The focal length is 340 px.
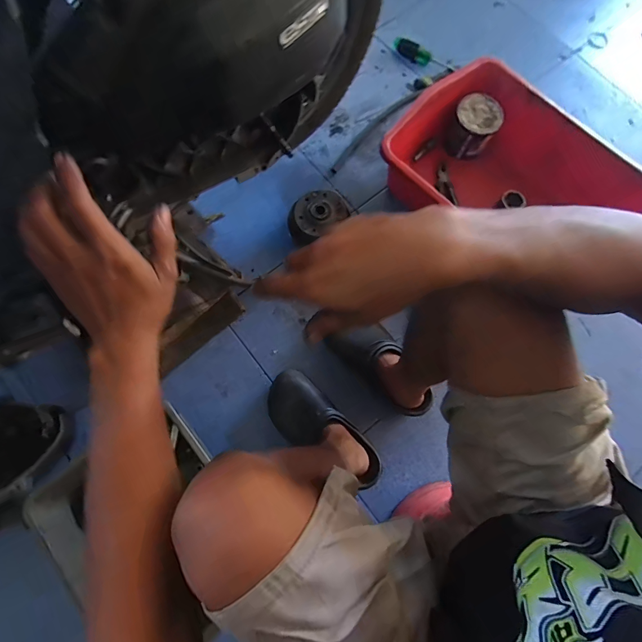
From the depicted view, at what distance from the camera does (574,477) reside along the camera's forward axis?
1.034 feet

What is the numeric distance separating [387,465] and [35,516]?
0.620 m

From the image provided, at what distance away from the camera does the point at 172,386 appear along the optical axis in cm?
67.7

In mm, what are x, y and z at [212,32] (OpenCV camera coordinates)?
(-102, -272, 325)

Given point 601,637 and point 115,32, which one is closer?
point 601,637

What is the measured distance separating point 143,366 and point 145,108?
0.840ft

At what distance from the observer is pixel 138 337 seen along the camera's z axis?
28.9 centimetres

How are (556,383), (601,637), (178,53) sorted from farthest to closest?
(178,53) → (556,383) → (601,637)

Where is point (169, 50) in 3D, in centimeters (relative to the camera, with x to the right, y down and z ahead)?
(-14.3, -25.6, 32.6)

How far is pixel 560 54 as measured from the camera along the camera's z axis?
0.977 metres

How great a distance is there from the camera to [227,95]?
1.161 feet

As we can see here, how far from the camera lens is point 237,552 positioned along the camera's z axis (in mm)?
223

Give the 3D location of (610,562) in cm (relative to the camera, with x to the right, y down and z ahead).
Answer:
(18.9, 15.7, 22.5)

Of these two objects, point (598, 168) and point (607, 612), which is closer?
point (607, 612)

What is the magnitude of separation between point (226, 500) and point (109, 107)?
369mm

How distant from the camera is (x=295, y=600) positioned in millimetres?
222

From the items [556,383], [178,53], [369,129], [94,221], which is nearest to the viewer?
[94,221]

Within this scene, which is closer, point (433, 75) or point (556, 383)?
point (556, 383)

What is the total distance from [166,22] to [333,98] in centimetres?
48.0

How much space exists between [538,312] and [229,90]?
358 millimetres

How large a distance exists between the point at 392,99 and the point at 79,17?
805mm

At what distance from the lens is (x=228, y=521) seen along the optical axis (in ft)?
0.747

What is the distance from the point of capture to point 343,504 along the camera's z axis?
0.303 m
